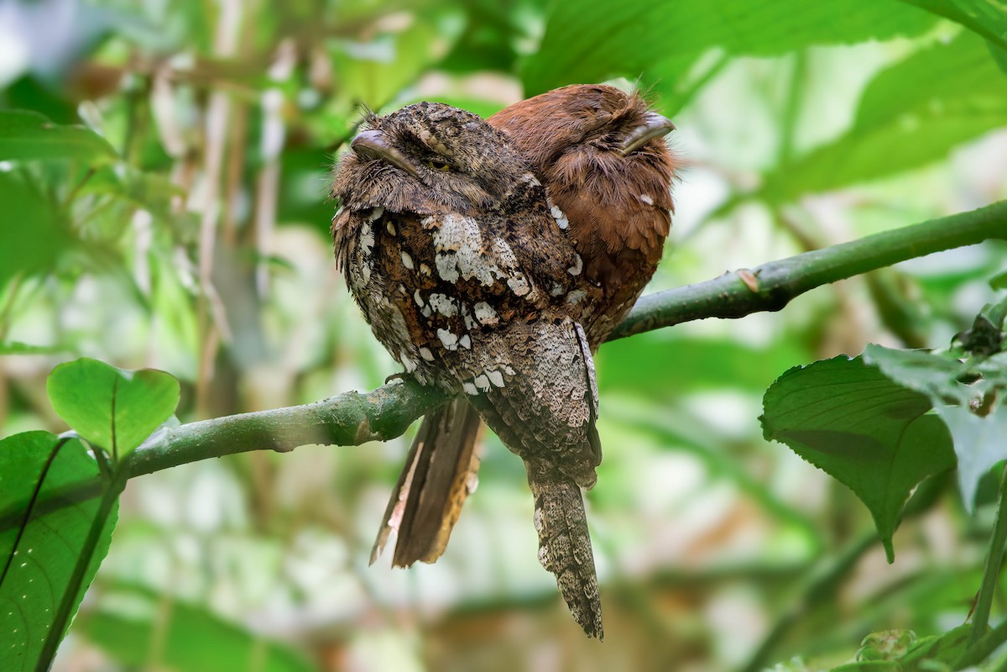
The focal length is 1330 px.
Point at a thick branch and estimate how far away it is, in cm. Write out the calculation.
Location: (644, 317)
Edge pixels: (130, 474), (1006, 213)
Size in the image = sqrt((1006 - 130)^2 + (474 - 213)^2) = 914 px
True size ≈ 36.0 cm
Distance = focal length * true size / size in the image = 1330 * 36.0 / 914 = 52.4 cm
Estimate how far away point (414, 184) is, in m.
0.49
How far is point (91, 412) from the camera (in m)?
0.45
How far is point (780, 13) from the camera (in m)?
0.58
